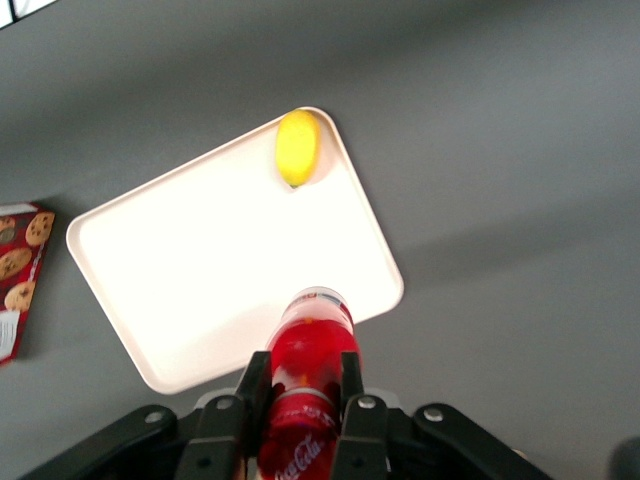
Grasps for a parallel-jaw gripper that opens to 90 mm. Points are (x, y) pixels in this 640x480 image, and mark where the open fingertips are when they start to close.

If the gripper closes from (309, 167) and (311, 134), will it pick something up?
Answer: No

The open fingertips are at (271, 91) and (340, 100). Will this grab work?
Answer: No

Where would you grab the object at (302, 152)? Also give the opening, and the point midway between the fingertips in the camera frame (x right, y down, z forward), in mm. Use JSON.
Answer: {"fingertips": [[270, 149], [329, 152]], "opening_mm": 67, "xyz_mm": [-27, -101, 431]}

